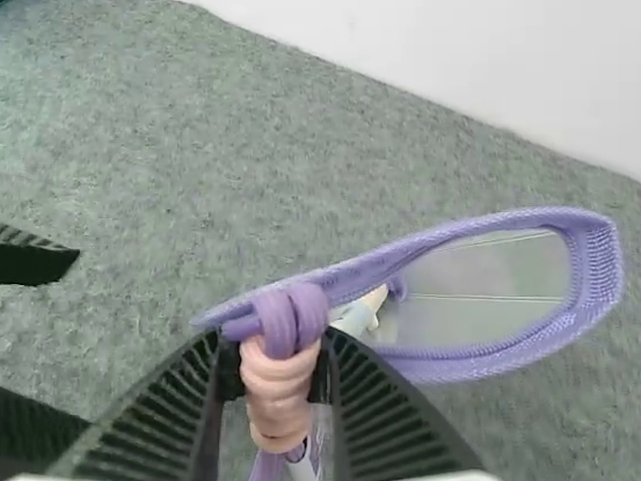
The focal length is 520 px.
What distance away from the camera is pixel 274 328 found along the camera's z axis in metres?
0.111

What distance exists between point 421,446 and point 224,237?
297mm

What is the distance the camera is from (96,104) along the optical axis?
42.4 cm

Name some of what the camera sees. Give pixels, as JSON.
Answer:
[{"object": "pouch", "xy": [489, 291]}]

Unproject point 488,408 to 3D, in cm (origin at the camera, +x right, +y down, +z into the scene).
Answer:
(10.4, 10.4, 32.8)

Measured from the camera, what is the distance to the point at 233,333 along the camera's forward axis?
114 mm

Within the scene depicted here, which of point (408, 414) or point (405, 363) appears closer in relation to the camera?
point (408, 414)

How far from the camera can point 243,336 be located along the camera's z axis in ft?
0.375

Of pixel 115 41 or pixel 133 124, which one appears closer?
pixel 133 124

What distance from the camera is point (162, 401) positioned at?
0.304 feet

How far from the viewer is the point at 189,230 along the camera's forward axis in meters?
0.370

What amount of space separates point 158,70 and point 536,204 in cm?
34.1

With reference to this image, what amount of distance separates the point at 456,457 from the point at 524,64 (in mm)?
411

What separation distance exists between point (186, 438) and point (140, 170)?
1.110 ft

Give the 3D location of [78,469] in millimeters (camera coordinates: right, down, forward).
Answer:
(-35, 33, 77)

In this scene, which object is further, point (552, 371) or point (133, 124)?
point (133, 124)

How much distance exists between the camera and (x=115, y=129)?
1.353 feet

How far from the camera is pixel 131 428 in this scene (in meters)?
0.086
